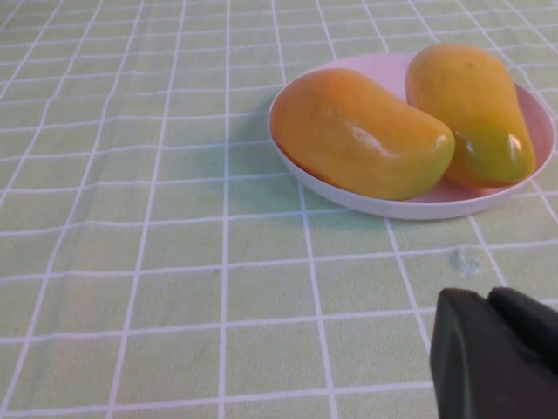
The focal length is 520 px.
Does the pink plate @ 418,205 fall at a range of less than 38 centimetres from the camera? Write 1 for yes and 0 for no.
1
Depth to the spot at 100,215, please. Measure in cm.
33.1 centimetres
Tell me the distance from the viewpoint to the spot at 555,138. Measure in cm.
36.0 centimetres
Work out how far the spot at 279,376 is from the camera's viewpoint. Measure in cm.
24.0 centimetres
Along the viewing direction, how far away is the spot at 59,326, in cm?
26.8 centimetres
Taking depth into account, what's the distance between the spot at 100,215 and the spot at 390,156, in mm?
181 millimetres
